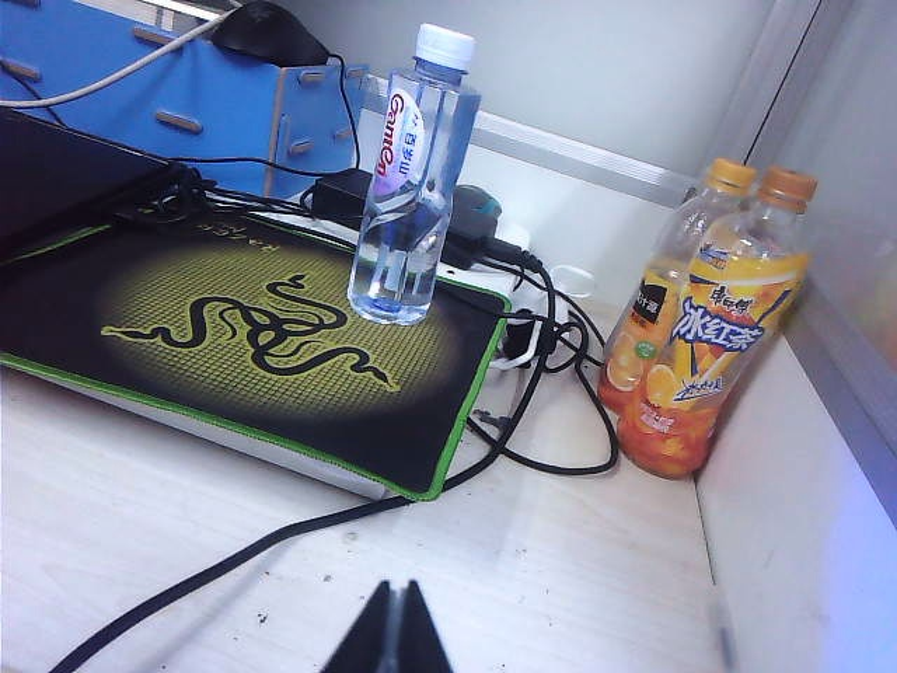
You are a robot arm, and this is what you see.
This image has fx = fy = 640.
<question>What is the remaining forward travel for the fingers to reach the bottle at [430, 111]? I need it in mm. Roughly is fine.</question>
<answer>312</answer>
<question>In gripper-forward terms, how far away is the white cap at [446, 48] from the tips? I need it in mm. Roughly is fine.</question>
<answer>328</answer>
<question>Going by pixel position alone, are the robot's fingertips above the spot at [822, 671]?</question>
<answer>yes</answer>
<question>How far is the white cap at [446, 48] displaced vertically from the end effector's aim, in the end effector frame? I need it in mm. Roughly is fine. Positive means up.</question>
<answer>+31</answer>
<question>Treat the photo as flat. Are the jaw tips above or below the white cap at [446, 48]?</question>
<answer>below</answer>
